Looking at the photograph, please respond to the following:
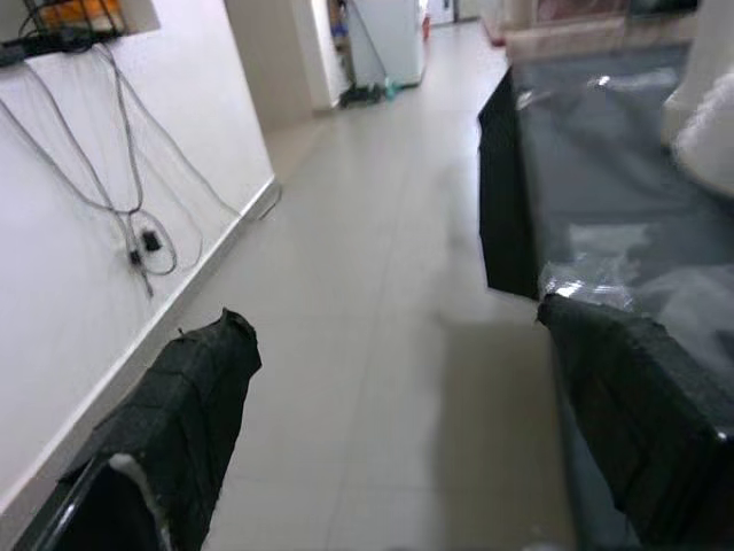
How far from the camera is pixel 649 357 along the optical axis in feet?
0.230

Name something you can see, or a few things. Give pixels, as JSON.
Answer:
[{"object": "grey floor", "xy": [379, 346]}]

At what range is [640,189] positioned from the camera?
0.313 meters

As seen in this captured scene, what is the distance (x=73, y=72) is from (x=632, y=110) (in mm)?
1278

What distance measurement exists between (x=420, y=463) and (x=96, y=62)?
1.293 m

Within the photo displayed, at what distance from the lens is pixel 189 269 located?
1.609 meters

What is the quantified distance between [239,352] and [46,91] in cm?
131.7

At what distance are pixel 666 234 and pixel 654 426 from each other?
23.9cm

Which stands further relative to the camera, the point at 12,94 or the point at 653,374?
the point at 12,94

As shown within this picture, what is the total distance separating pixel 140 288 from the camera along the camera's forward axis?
1.384 m

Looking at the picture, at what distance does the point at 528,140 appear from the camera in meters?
0.467

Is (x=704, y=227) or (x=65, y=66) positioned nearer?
(x=704, y=227)

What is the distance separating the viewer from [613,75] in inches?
22.59

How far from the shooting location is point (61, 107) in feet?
3.689

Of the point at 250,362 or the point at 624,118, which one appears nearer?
the point at 250,362

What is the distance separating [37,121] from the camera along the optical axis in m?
1.062

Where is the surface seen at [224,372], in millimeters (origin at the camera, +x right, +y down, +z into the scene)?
(-26, 18, 83)

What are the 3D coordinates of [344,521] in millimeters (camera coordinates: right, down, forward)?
(-50, 475, 879)
